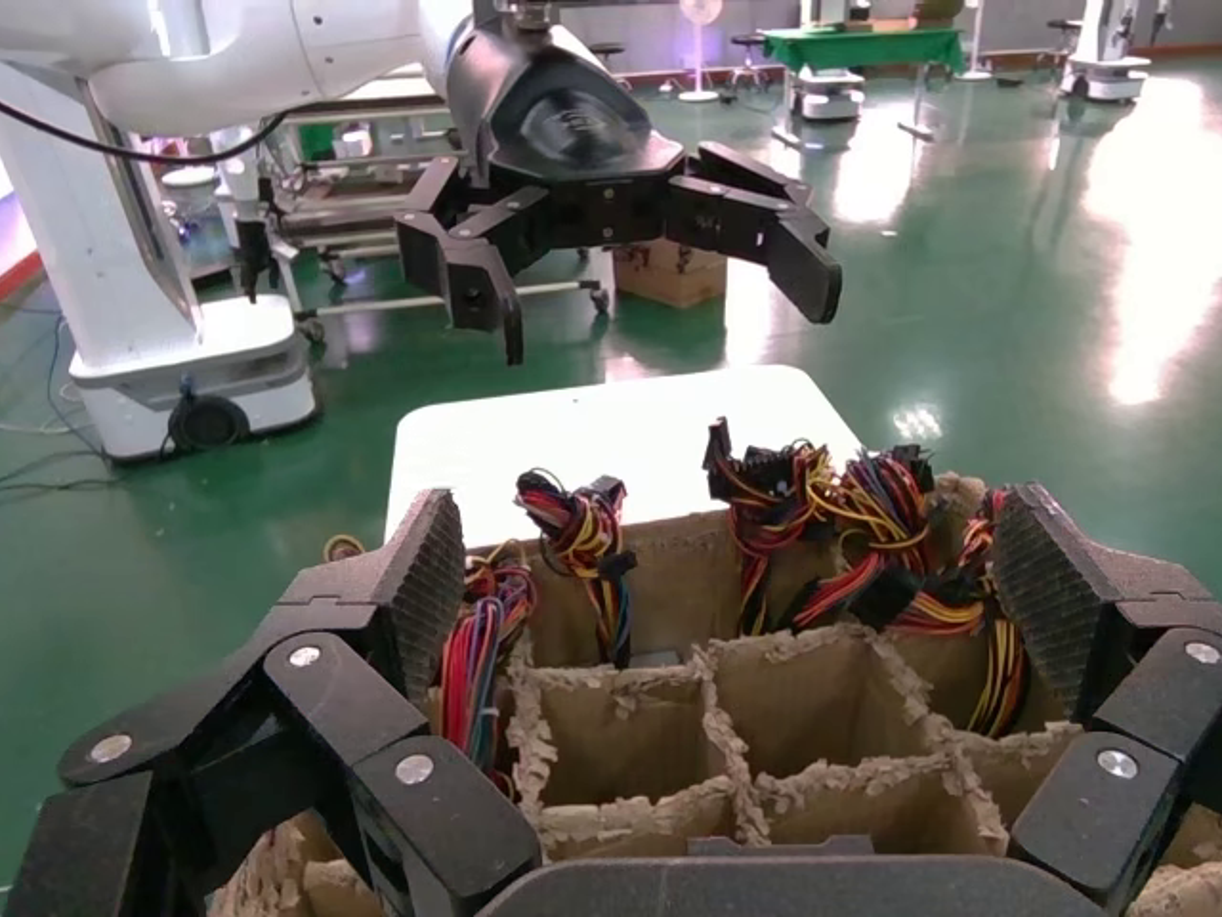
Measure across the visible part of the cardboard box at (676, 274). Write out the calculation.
Real size ≈ 46.1 cm
Endpoints: (615, 259), (726, 287)
Size in pixels = sqrt((726 - 615)^2 + (287 - 259)^2) = 114 px
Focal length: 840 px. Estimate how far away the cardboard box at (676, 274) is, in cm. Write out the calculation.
Depth = focal length * real size / size in pixels = 840 * 46.1 / 114 = 339.7 cm
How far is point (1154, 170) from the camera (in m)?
4.747
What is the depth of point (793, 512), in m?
0.471
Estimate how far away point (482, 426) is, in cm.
111.2
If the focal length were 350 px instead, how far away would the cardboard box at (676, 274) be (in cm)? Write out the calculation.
Depth = focal length * real size / size in pixels = 350 * 46.1 / 114 = 141.5 cm
